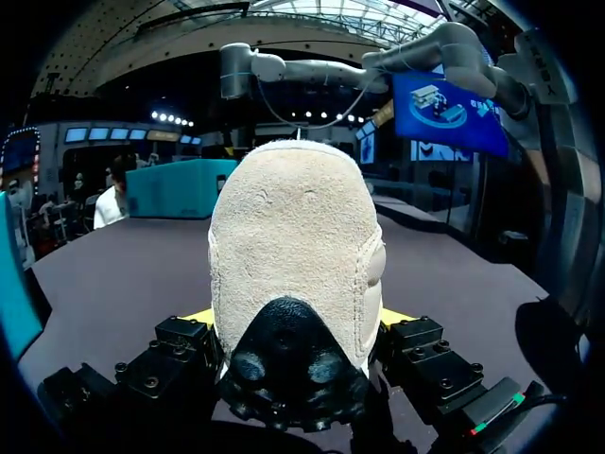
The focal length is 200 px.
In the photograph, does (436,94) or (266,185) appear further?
(436,94)

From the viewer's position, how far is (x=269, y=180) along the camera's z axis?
0.074 m

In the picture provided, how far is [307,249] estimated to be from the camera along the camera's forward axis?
71 mm

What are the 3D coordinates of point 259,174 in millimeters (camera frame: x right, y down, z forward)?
(-16, -22, 74)

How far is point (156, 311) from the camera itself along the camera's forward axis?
0.135 m

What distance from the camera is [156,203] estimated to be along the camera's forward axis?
1.390 feet

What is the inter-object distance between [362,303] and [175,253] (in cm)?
27.7

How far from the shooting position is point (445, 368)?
0.041 m

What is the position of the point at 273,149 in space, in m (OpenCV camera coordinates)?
(-0.011, -0.033, 0.076)

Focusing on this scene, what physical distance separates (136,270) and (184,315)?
0.424 ft

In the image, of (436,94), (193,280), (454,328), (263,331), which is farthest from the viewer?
(436,94)

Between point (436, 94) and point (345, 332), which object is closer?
point (345, 332)

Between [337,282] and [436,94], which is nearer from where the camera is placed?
[337,282]

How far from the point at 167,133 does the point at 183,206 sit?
5865mm

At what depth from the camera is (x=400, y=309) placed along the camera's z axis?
15.6 cm

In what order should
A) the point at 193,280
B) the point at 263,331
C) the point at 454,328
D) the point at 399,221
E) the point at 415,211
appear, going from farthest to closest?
1. the point at 415,211
2. the point at 399,221
3. the point at 193,280
4. the point at 454,328
5. the point at 263,331

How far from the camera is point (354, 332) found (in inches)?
2.67

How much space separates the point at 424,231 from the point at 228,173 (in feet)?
1.765

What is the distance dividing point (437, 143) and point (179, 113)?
5.926m

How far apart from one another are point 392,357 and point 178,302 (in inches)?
7.01

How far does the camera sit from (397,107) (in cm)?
125.0

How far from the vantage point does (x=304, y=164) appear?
7.4 cm

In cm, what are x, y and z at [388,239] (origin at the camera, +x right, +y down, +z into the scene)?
(15.5, 1.5, 33.2)
